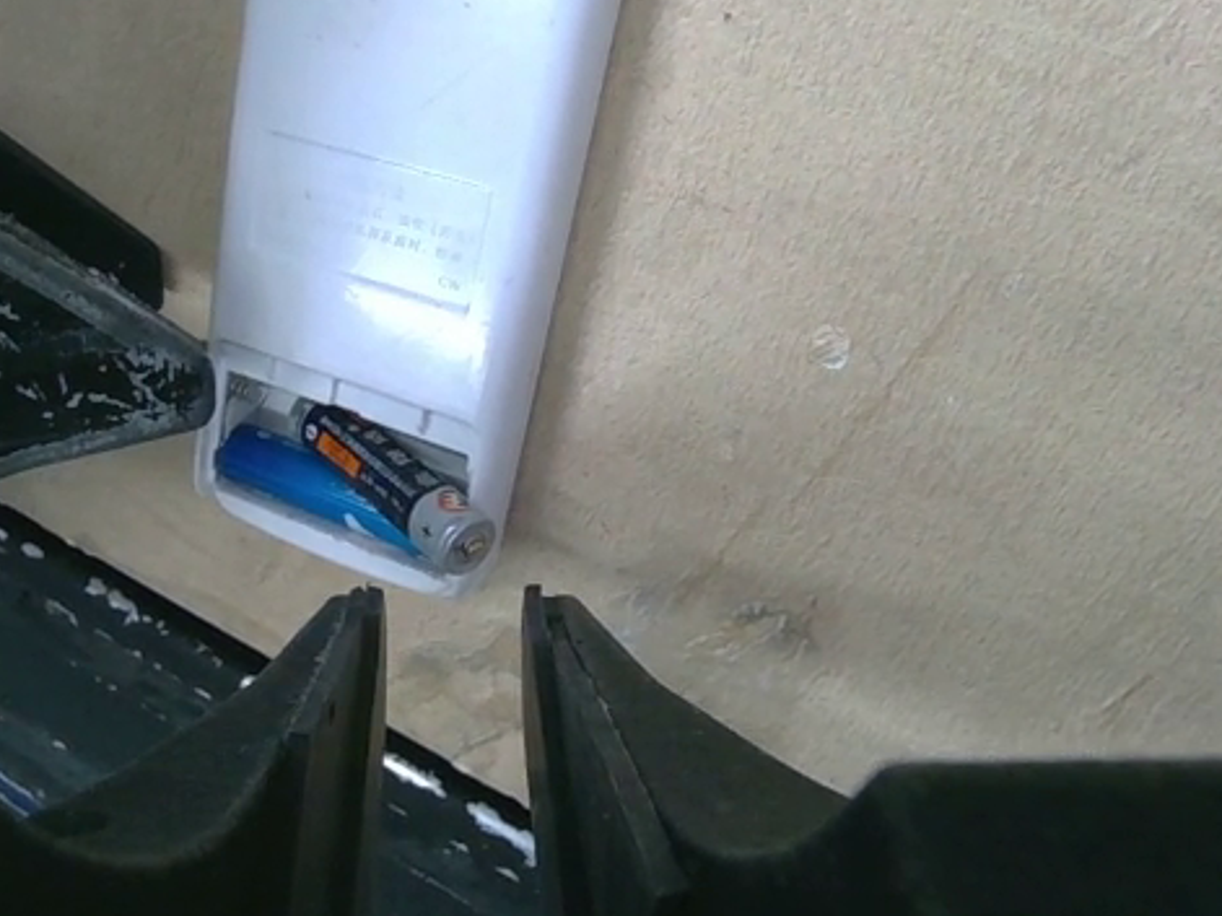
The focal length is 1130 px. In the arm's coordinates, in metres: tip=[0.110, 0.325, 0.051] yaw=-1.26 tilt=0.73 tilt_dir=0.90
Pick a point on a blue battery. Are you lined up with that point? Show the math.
Blue battery: at (268, 465)
Going straight down, the gripper lands at: (568, 523)
Gap right in the image ≈ -0.048 m
Gap up in the image ≈ 0.008 m
Image right, in the arm's axes = (cos(yaw), sin(yaw)) = (cos(-1.26), sin(-1.26)) = (0.306, -0.952)
Image up, in the arm's axes = (-sin(yaw), cos(yaw)) = (0.952, 0.306)
Move = gap right × image right + gap up × image up = -0.048 × (0.306, -0.952) + 0.008 × (0.952, 0.306) = (-0.007, 0.048) m
Target = tip + move = (0.110, 0.325) + (-0.007, 0.048) = (0.103, 0.373) m
Distance to move = √((-0.007)² + 0.048²) = 0.049 m
Lined up (within 0.02 m)? 0.049 ≥ 0.02, so no
